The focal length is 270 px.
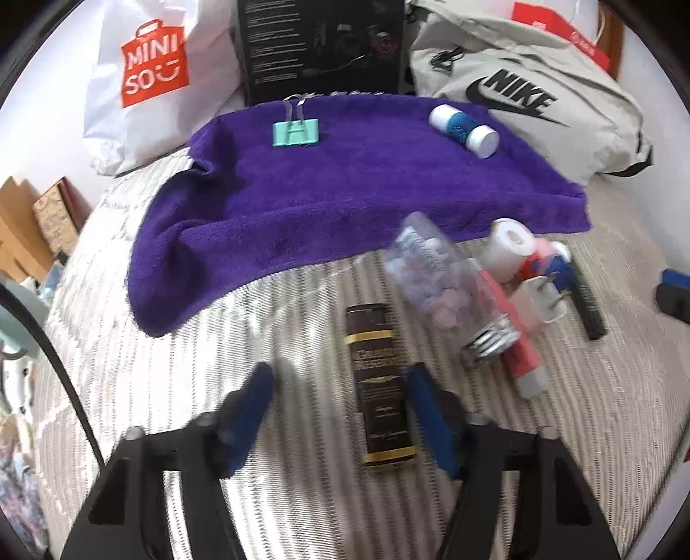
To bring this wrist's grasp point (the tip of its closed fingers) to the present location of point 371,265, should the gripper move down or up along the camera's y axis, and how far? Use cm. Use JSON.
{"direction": "up", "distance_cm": 5.4}

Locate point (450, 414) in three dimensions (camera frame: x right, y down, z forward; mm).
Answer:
(36, 38, 76)

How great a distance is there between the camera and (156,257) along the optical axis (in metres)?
0.107

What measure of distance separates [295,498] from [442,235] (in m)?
0.138

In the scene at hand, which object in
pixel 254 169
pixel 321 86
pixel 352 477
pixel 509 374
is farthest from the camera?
pixel 321 86

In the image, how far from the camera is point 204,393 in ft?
0.374

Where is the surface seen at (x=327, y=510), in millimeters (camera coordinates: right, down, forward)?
(-6, 91, 86)

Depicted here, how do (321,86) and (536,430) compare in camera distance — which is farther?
(321,86)

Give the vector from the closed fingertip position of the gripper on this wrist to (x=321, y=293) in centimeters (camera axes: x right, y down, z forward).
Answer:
(-1.1, -3.7, 1.3)

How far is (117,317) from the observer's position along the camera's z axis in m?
0.137

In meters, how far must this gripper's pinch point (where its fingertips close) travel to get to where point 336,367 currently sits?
0.009

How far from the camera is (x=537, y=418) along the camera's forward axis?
0.101 m

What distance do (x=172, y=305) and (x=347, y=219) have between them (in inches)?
4.10

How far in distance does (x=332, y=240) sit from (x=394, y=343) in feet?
0.207

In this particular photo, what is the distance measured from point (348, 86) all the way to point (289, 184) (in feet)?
0.733

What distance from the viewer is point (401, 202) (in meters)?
0.129

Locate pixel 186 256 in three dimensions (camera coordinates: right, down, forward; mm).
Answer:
(-82, -22, 122)

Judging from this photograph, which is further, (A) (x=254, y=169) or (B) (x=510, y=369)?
(A) (x=254, y=169)

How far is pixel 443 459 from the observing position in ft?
0.219

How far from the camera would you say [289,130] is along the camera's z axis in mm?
213

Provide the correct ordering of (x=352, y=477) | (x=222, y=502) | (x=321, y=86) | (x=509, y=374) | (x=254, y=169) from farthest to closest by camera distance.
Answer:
(x=321, y=86)
(x=254, y=169)
(x=509, y=374)
(x=352, y=477)
(x=222, y=502)

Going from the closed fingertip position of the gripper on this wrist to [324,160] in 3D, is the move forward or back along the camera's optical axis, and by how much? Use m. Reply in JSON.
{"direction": "forward", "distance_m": 0.076}

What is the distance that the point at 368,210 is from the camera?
0.422 ft

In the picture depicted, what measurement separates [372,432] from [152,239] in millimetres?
140

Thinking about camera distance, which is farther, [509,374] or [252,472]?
[509,374]

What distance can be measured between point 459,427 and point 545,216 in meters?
0.179

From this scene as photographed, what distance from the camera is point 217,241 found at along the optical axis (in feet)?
0.406
